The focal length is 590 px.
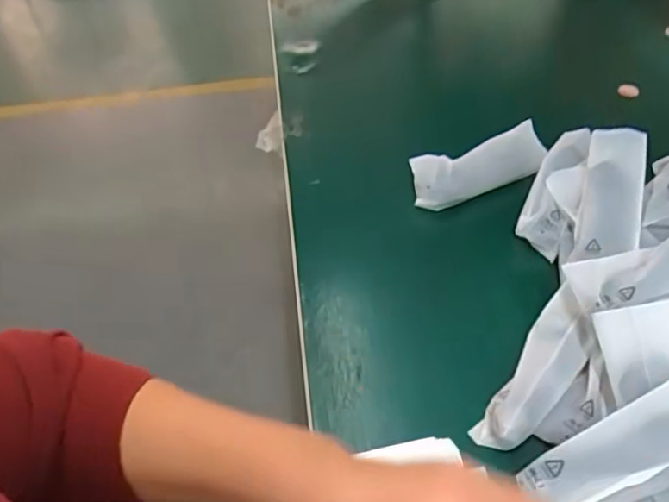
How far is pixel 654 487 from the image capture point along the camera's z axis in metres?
0.340

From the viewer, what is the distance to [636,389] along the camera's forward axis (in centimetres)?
35.4

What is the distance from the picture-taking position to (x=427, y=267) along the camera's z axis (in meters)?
0.627

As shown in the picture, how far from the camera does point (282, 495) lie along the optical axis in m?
0.289

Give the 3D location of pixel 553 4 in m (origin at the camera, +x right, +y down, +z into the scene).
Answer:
(0.397, -0.445, 1.039)

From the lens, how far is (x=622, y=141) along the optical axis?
0.491 metres

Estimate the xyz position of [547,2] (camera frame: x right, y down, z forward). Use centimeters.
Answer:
(38.3, -44.6, 103.3)

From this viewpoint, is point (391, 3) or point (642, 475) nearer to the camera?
point (642, 475)

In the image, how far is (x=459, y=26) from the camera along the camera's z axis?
0.995m

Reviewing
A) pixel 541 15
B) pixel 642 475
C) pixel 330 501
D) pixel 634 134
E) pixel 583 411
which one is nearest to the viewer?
pixel 330 501

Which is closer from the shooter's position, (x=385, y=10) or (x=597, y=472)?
(x=597, y=472)

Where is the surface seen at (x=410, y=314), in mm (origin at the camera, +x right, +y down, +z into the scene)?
(88, 73, 670)

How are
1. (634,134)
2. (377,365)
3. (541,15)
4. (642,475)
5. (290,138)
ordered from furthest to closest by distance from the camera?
(541,15)
(377,365)
(290,138)
(634,134)
(642,475)

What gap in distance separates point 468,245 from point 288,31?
38.6 cm

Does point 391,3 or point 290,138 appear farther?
point 391,3

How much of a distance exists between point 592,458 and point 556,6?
929mm

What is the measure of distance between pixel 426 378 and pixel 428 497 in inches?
17.63

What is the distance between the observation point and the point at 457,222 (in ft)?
1.899

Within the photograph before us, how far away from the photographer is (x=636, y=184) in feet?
1.598

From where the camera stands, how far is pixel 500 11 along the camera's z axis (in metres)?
1.012

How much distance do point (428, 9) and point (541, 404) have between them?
2.456 feet

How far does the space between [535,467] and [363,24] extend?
0.677 metres

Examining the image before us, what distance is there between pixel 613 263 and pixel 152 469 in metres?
0.336
